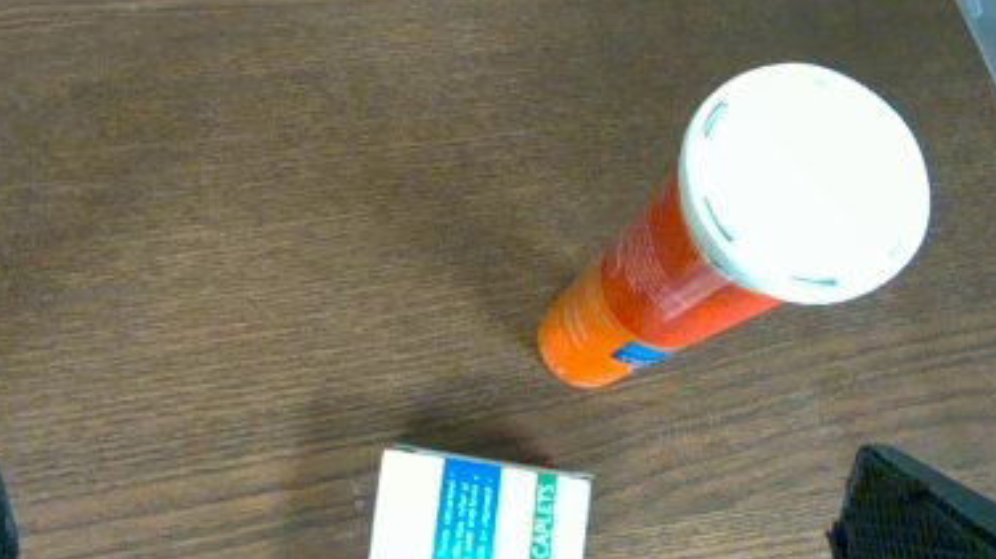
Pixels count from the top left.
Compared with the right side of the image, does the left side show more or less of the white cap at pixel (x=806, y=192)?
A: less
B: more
A
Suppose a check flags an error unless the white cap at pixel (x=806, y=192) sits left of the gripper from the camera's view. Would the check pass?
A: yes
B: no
B
